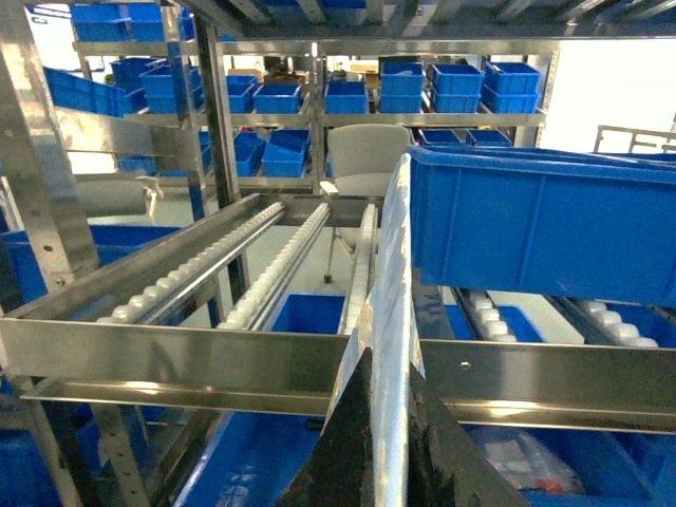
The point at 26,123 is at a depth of five hundred millimetres.
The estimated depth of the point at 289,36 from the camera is one thousand one hundred eleven millimetres.
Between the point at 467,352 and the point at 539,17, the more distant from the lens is the point at 539,17.
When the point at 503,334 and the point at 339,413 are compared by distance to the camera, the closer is the point at 339,413.
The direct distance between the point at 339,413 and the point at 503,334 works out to four hundred seventy-eight millimetres.
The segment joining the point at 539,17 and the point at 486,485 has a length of one thousand two hundred forty-eight millimetres.
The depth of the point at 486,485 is sixty-three millimetres.
